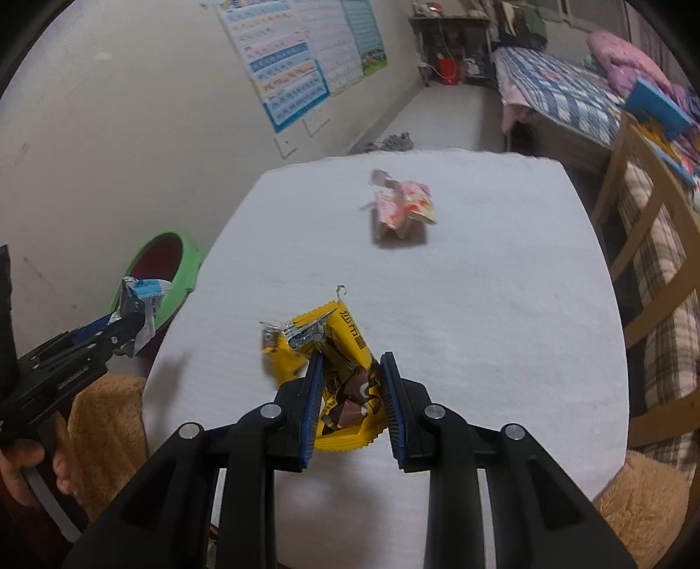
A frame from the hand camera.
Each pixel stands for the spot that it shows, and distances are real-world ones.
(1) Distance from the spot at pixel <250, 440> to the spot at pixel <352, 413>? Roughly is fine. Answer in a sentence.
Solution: They're about 5 centimeters apart.
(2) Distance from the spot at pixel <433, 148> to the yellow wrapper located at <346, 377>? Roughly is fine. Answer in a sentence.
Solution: They're about 135 centimeters apart.
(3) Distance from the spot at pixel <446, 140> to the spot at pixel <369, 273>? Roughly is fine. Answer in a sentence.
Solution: They're about 129 centimeters apart.
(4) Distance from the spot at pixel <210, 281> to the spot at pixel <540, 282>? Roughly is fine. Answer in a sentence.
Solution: They're about 40 centimeters apart.
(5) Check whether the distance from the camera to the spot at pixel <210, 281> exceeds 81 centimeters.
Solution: No
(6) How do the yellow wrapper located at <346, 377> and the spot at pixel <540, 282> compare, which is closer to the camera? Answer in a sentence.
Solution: The closer one is the yellow wrapper located at <346, 377>.
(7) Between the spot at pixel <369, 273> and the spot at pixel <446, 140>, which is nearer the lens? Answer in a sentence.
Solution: The spot at pixel <369, 273> is closest.
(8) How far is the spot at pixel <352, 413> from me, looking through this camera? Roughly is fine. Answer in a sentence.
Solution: I'd estimate 10 centimeters.
